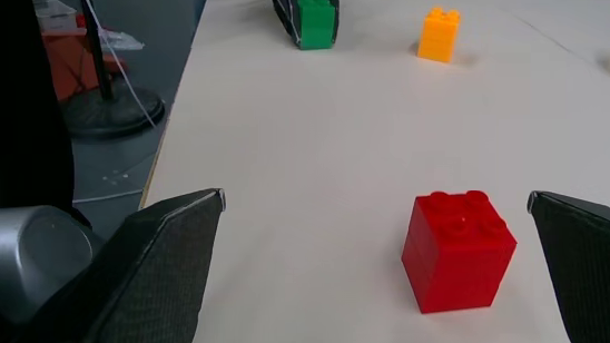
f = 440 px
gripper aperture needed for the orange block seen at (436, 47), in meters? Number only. 0.031
